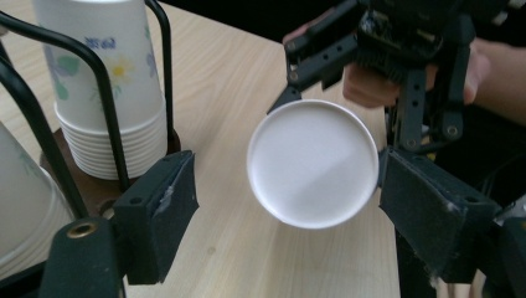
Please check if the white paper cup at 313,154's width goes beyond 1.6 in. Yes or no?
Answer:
Yes.
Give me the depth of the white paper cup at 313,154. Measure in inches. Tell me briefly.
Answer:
In this image, the depth of the white paper cup at 313,154 is roughly 4.4 in.
